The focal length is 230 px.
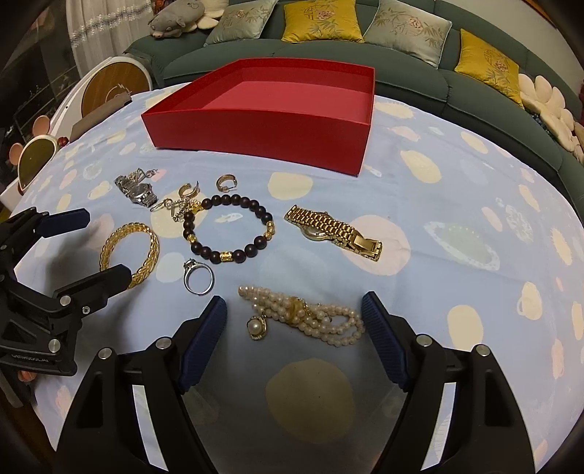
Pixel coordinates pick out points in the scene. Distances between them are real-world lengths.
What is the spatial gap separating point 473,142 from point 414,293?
0.285 meters

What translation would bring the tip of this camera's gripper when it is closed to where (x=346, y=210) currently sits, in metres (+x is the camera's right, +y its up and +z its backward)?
(0.037, 0.055, -0.027)

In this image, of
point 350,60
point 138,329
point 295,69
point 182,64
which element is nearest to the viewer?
point 138,329

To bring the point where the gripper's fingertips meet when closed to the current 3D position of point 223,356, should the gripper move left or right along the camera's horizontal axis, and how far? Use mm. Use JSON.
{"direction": "left", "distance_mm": 37}

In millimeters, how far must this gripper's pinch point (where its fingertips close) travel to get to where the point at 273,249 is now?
33

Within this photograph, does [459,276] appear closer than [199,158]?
Yes

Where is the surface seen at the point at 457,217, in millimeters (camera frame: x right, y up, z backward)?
(139, 16, -151)

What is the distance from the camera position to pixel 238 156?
0.198 m

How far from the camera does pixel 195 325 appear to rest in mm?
82

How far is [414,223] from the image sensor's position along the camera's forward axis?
14.8 centimetres

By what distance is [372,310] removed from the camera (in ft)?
0.329

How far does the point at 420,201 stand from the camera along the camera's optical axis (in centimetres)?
16.1

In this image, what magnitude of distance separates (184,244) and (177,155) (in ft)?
0.411

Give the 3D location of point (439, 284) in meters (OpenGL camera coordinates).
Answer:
(0.095, -0.031, -0.120)

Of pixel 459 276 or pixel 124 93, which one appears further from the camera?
pixel 124 93

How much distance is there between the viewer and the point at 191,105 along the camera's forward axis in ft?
0.834

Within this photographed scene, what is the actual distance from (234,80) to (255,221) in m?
0.323

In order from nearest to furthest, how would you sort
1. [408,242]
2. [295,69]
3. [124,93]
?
1. [408,242]
2. [295,69]
3. [124,93]

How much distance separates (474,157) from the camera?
206 mm

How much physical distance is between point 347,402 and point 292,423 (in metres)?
0.029

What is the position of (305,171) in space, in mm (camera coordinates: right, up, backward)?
(11, 54, -182)

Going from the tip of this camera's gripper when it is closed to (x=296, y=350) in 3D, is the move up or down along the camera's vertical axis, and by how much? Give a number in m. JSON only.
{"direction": "down", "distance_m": 0.022}

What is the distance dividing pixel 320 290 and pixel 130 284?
128 mm

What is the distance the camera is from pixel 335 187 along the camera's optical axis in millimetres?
170

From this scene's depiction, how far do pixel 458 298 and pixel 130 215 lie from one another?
26.5 centimetres

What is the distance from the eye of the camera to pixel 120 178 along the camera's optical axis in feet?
0.624

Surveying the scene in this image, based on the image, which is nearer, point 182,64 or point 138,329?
point 138,329
